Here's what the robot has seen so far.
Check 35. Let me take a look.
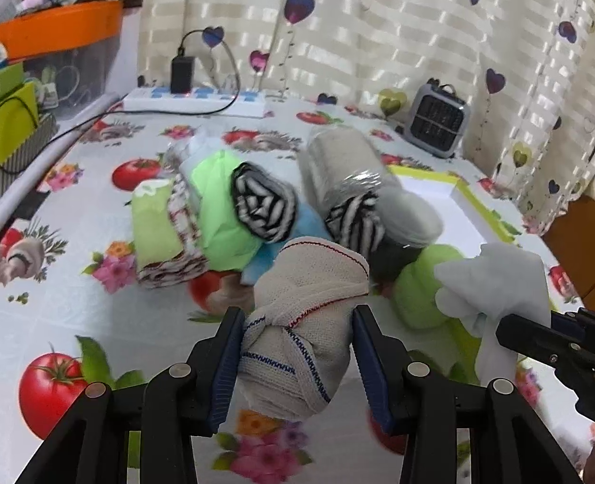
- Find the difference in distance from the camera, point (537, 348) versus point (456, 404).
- around 1.5 inches
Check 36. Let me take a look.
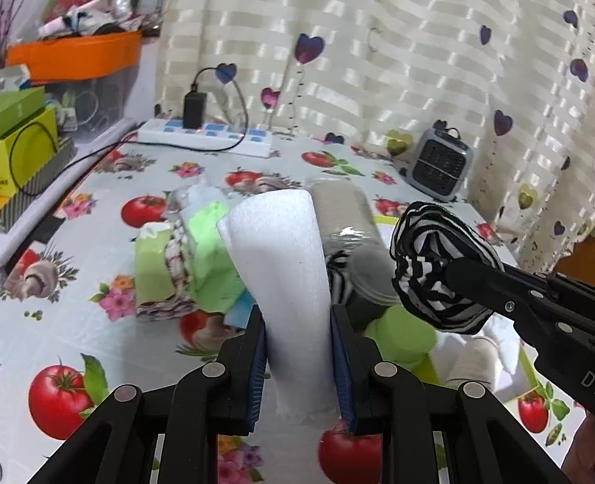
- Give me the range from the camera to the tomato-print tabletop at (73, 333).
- around 7.8 inches
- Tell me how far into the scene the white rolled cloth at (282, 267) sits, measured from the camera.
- around 4.5 inches
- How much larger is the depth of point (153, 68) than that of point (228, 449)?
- around 13.2 inches
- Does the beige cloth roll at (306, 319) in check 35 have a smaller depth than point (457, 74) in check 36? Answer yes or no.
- yes
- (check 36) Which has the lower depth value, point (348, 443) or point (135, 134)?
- point (348, 443)
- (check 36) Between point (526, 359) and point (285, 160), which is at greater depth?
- point (285, 160)
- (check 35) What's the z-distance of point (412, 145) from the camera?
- around 21.9 inches
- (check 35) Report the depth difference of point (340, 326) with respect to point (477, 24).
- around -13.5 inches
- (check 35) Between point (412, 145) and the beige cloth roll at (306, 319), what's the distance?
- around 22.0 inches
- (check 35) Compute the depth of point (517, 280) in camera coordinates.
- around 4.9 inches
